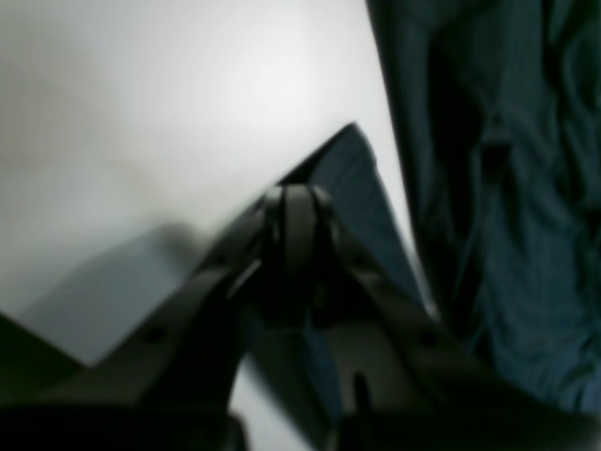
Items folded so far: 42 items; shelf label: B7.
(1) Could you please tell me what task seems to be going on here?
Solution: The gripper seems to be handling dark cloth on a pale surface, perhaps to fold or move it.
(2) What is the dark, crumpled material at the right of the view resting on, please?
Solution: A pale, flat surface.
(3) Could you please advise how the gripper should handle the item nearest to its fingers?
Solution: Pinch a raised fold or edge gently and lift it slowly, so that it doesn't slip or bunch up.
(4) Compute the depth of the spot @ (509, 187) in camera coordinates. [metres]
Solution: about 0.268 meters
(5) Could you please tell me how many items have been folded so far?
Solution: 42 items.
(6) When you look at this picture and think about how far things are from the camera, which would you say is nearer, the spot at (15, 109) or the spot at (491, 327)?
Solution: the spot at (15, 109)
(7) I'm wondering how far the spot at (512, 67) is from the spot at (173, 171). [metres]
Solution: about 0.257 meters
(8) depth from camera for the dark fabric @ (359, 187)
[metres]
Solution: about 0.168 meters
